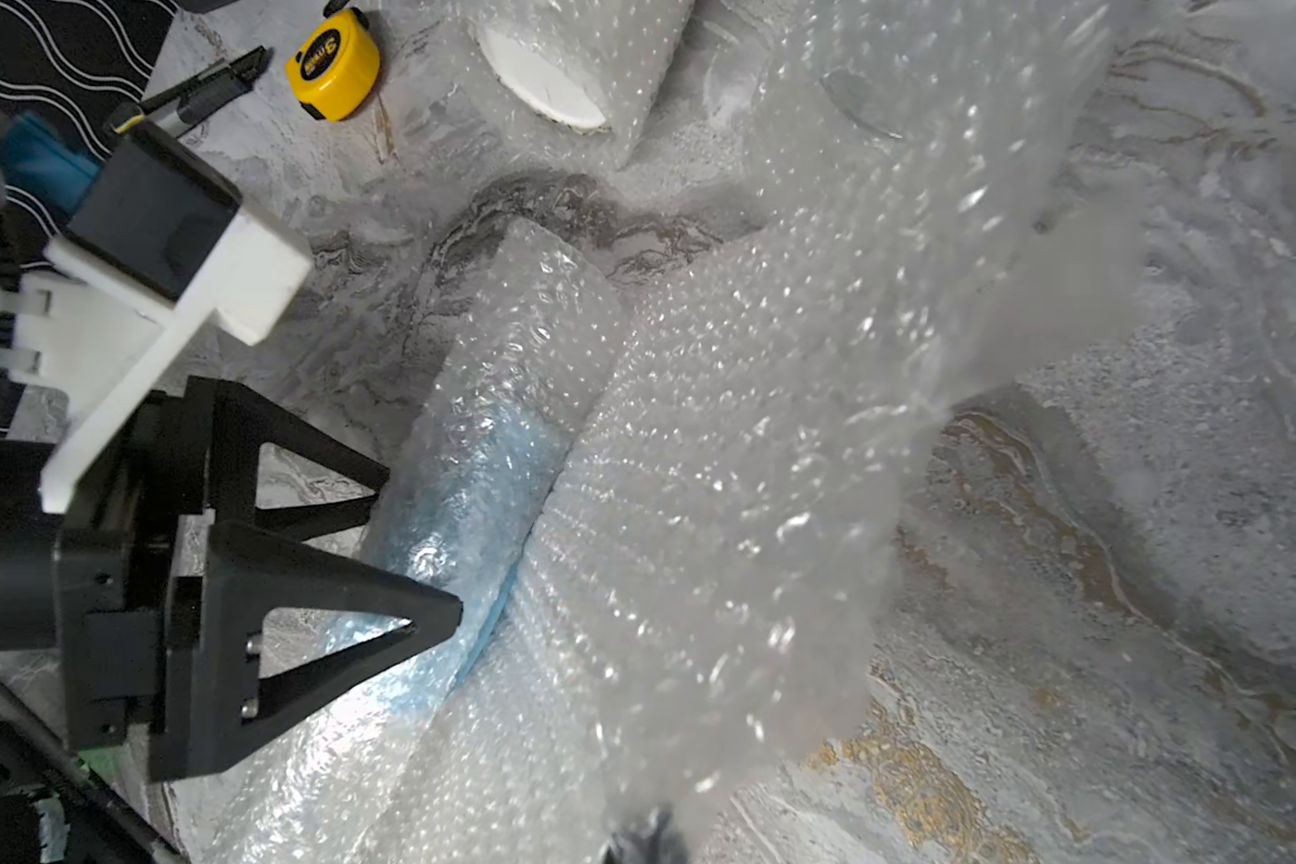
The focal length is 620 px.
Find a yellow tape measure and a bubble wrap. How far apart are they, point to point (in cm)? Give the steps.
Yellow tape measure: pixel (331, 69), depth ≈ 38.0 cm
Bubble wrap: pixel (541, 340), depth ≈ 26.5 cm
Difference in the image plane ≈ 23.8 cm
Depth difference = 38.0 - 26.5 = 11.5 cm
Total distance = sqrt(difference in the image plane^2 + depth difference^2) = sqrt(23.8^2 + 11.5^2) = 26.4 cm
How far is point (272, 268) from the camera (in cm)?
16.9
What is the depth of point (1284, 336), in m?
0.209
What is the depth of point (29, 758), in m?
0.381
